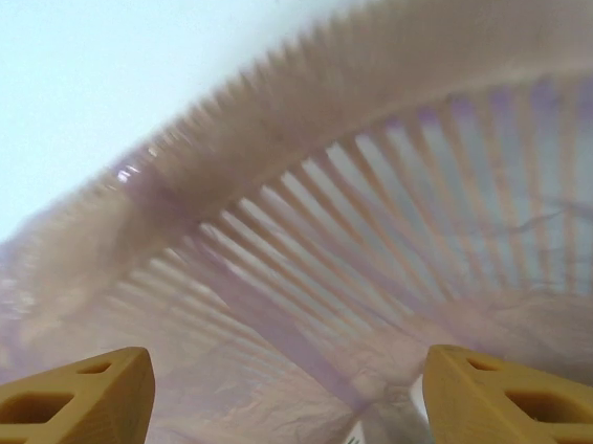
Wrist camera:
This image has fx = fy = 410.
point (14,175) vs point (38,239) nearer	point (38,239)
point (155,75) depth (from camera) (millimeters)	252
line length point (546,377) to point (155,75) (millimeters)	250
